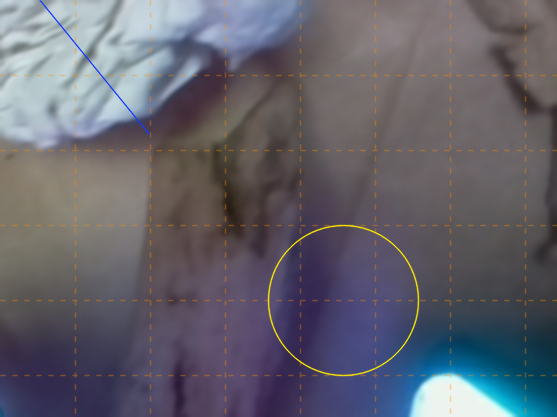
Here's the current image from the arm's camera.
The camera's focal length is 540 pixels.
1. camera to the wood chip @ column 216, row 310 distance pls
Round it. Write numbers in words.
Seven centimetres.
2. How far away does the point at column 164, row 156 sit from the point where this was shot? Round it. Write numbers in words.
Eight centimetres.
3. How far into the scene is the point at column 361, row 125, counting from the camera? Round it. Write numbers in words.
Eight centimetres.
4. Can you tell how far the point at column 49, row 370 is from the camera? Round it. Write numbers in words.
Nine centimetres.
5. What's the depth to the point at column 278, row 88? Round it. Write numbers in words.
Seven centimetres.
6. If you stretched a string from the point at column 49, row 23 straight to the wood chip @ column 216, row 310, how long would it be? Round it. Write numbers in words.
Four centimetres.
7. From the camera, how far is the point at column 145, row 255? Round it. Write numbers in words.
Eight centimetres.
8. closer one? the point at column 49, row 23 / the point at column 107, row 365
The point at column 49, row 23.
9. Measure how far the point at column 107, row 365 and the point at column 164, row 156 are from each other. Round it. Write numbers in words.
Four centimetres.
